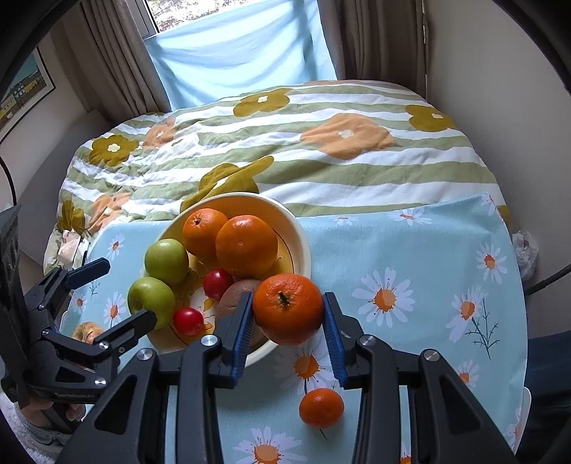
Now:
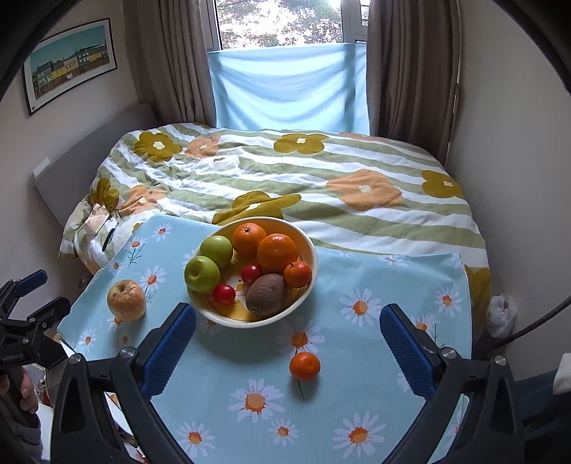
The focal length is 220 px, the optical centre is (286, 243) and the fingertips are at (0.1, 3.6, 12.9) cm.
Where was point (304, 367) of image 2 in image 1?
[322, 414]
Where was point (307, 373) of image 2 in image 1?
[327, 420]
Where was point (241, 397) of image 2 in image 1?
[247, 450]
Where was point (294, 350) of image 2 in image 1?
[303, 383]
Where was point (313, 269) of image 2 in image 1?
[303, 255]
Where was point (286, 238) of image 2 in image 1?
[253, 220]
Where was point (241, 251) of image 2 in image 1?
[198, 252]
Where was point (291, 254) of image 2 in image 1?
[264, 244]
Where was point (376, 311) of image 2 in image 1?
[407, 299]
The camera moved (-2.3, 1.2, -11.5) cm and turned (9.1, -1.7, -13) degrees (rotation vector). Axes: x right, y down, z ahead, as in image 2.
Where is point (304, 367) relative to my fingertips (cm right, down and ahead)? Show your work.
In image 1: (322, 414)
Lens distortion: too large to triangulate
Estimated depth ≈ 22.0 cm
Right of the camera ≈ 2.1 cm
Down from the camera ≈ 14.0 cm
Offset = (right, down, depth) − fingertips = (2.1, 14.0, 22.0) − (0.1, 3.6, 12.9) = (2.0, 10.4, 9.1) cm
If I closed now, would that point be between the fingertips? no
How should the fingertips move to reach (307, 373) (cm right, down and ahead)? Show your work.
In image 1: (327, 420)
Lens distortion: too large to triangulate
Estimated depth ≈ 21.7 cm
Right of the camera ≈ 2.4 cm
Down from the camera ≈ 14.7 cm
Offset = (right, down, depth) − fingertips = (2.4, 14.7, 21.7) − (0.1, 3.6, 12.9) = (2.3, 11.1, 8.8) cm
If I closed now, would that point be between the fingertips? no
